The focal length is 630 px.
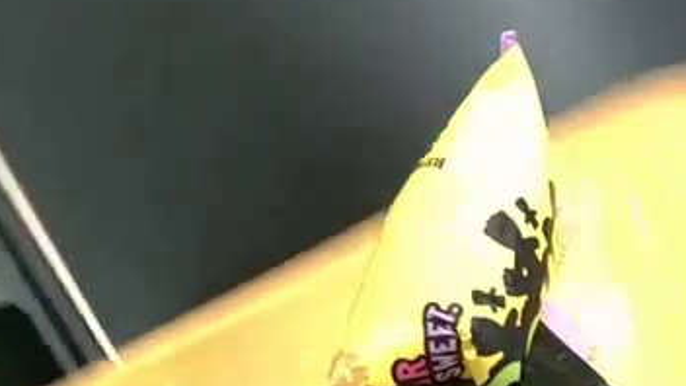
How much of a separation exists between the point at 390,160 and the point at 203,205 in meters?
0.084

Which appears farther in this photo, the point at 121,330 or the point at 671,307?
the point at 121,330

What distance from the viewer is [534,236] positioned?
8.6cm

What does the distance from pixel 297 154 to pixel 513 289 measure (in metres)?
0.203

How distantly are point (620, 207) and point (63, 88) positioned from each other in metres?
0.237

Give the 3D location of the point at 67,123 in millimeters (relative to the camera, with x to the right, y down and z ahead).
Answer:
(-116, -29, 282)

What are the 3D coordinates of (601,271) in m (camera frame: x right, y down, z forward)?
(0.108, 0.033, 0.254)

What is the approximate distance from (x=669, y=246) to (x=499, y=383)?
201mm

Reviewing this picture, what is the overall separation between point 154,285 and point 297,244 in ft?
0.217

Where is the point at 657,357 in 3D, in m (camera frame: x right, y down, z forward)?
(0.131, 0.068, 0.248)

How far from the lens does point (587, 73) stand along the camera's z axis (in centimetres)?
26.6

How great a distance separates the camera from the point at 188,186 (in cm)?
28.2

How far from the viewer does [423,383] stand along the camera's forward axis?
0.074m

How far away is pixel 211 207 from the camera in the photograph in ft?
0.926

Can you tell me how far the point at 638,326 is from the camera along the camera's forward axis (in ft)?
0.822

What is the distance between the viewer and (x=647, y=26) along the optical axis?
0.861 feet

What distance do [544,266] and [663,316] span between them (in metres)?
0.195

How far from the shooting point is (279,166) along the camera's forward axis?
0.278 metres

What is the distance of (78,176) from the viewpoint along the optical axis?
0.284m
